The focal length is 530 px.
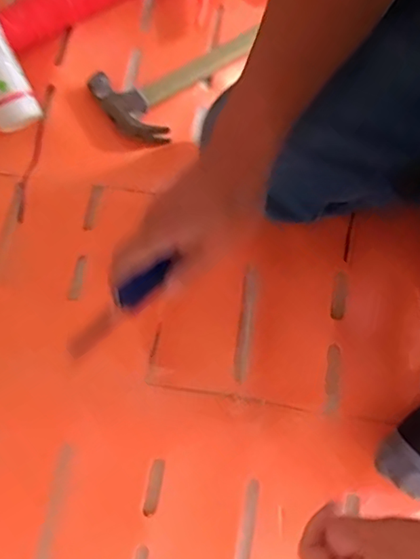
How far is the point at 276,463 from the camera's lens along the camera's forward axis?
21.89 inches

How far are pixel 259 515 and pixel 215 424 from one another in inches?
3.91

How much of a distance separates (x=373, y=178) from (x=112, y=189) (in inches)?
11.99

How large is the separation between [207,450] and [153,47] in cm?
53.2

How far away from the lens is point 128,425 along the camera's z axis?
56.0 centimetres

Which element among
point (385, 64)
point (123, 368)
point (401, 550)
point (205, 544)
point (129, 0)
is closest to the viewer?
point (401, 550)

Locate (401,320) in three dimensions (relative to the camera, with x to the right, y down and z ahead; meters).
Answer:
(0.212, 0.046, 0.600)

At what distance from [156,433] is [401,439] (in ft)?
0.802

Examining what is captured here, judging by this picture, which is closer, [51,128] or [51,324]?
[51,324]

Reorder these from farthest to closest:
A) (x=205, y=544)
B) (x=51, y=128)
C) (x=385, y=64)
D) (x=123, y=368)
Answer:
(x=51, y=128) > (x=123, y=368) > (x=205, y=544) > (x=385, y=64)

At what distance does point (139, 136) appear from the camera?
67.7cm

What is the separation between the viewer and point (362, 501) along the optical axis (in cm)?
53.5

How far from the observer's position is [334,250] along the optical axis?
2.051 feet

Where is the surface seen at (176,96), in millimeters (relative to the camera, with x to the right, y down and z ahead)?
(-44, -237, 689)

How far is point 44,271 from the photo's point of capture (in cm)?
61.6

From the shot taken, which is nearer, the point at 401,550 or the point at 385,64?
the point at 401,550

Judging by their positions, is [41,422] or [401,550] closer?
[401,550]

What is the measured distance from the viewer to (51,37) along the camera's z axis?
694mm

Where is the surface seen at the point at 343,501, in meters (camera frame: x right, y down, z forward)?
(0.133, 0.222, 0.535)

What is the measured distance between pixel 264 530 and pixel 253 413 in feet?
0.377

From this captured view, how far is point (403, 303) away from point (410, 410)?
0.117 m

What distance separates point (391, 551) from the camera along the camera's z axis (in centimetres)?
32.9

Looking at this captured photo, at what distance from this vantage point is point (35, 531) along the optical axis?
54.1 cm
